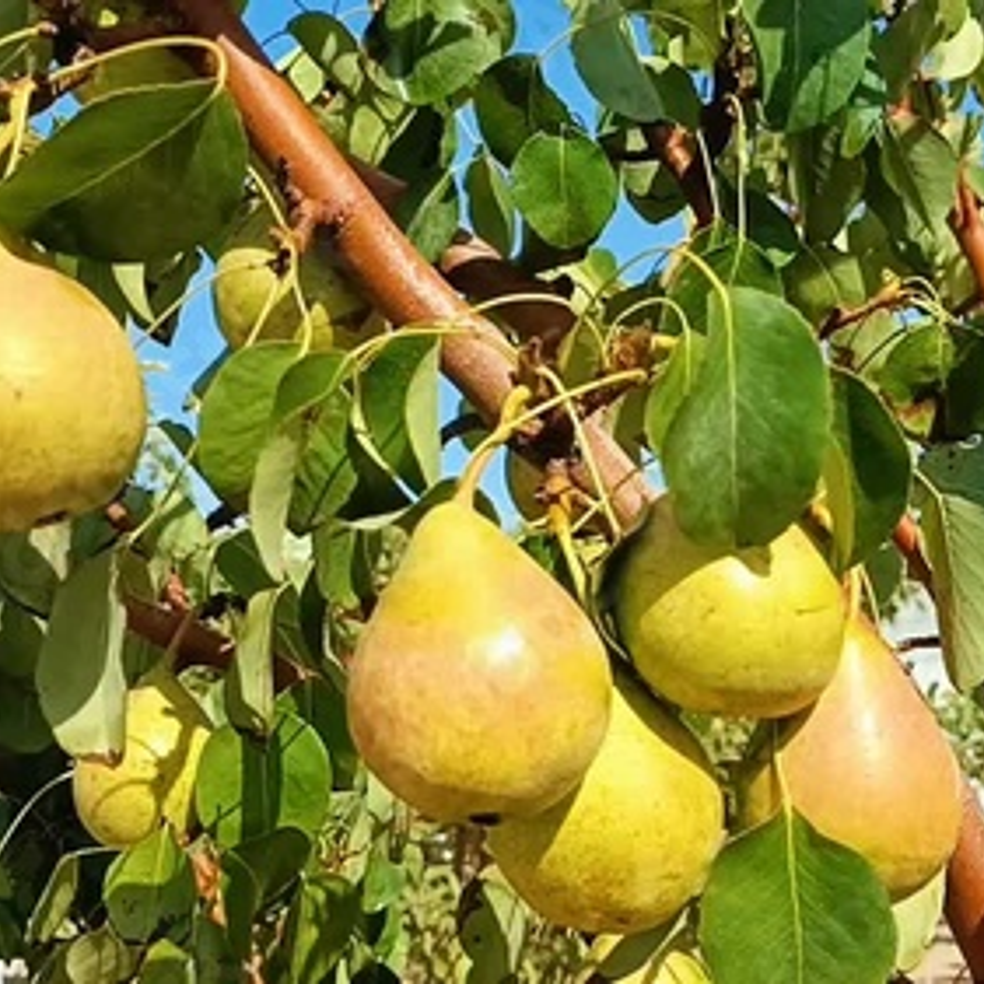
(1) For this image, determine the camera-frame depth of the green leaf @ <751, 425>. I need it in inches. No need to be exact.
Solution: Approx. 33 in.
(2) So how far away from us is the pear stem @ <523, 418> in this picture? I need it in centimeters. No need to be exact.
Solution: Approx. 89 cm.
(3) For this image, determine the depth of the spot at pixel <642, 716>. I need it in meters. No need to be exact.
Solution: Approx. 0.90 m.
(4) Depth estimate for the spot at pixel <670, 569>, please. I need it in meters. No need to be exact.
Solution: Approx. 0.88 m.
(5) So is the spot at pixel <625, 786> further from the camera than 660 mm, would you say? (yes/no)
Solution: Yes.
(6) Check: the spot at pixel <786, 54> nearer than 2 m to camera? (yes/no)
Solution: Yes.
